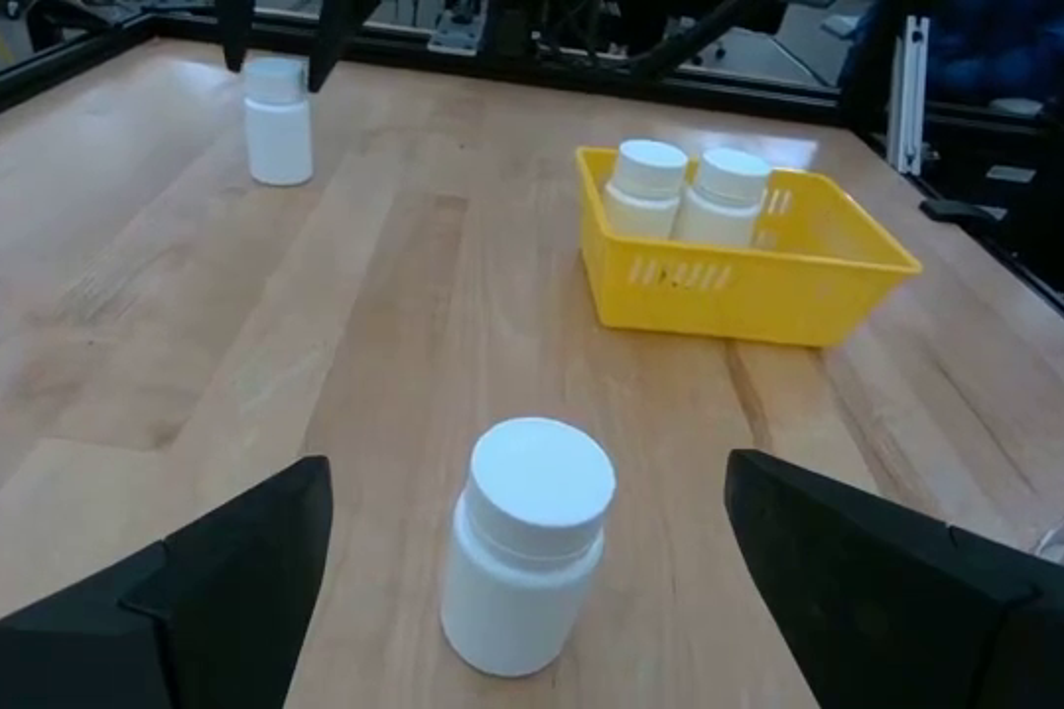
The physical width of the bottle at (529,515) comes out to 37 mm.
